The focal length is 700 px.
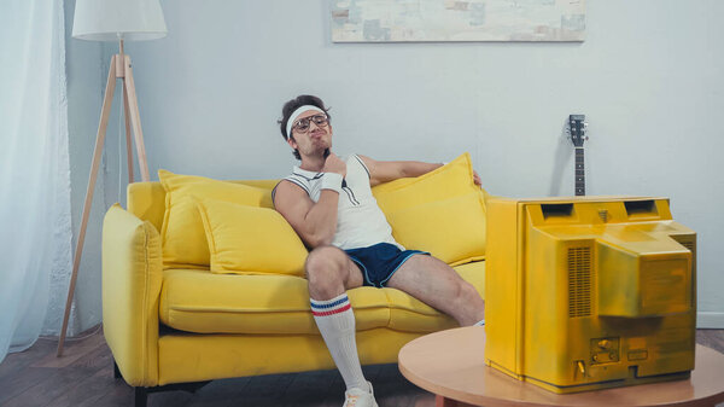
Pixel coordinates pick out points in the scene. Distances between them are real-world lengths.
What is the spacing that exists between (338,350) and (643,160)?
199cm

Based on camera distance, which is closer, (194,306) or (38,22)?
(194,306)

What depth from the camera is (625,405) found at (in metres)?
1.12

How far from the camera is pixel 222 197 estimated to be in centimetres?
264

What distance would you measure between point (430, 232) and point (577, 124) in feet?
3.53

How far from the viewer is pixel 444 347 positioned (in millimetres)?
1461

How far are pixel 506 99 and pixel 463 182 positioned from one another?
717mm

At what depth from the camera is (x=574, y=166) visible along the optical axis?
331cm

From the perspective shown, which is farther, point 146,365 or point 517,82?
point 517,82

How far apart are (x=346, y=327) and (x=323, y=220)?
1.57 ft

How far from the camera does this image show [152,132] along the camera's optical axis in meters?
3.38

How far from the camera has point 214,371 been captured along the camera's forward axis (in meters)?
2.17

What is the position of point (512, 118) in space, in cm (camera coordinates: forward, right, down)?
(336, 72, -41)

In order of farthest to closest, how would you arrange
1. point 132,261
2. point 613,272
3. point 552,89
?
1. point 552,89
2. point 132,261
3. point 613,272

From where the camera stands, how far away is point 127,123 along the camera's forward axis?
3117 mm

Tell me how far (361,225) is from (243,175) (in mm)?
1013

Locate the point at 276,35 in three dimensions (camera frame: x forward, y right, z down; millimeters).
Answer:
(3334, -406, -801)

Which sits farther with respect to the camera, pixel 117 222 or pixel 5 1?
pixel 5 1

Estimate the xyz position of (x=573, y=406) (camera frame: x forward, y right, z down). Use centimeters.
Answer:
(112, 34, 33)

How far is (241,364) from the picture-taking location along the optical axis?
2184 mm

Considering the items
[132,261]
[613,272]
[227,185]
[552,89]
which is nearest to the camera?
[613,272]

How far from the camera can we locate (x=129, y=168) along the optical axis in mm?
3092

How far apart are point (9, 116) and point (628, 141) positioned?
2.74 m
